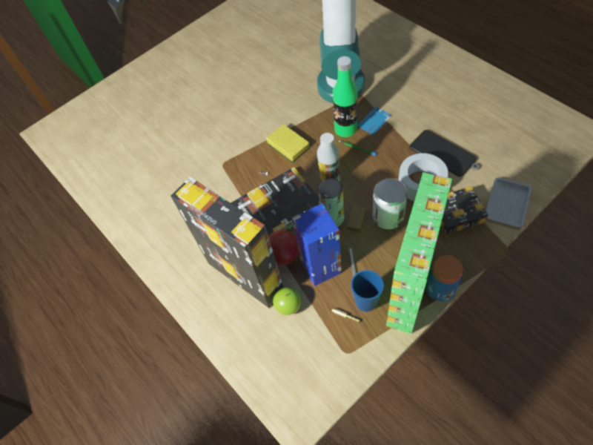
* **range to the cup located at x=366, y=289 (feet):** 3.6
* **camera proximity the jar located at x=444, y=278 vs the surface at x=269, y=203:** jar located at x=444, y=278
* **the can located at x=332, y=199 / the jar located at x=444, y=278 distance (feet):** 0.9
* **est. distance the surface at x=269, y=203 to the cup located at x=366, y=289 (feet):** 1.1
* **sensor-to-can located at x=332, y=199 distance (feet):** 3.6
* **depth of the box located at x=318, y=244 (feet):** 3.2
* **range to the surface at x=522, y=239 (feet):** 6.9
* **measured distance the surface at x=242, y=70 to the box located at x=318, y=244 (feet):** 2.5
